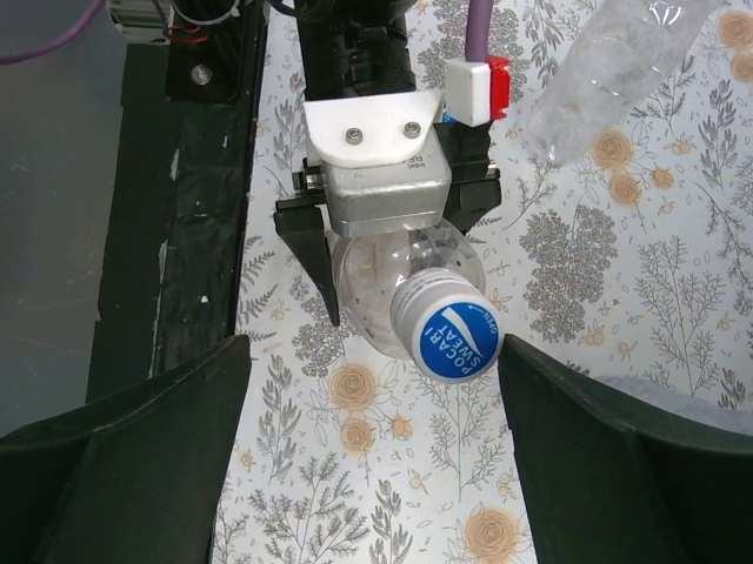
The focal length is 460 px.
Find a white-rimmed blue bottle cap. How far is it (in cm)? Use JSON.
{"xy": [445, 323], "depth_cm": 13.6}
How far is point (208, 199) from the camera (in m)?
0.43
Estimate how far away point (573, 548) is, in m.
0.09
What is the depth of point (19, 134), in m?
0.43
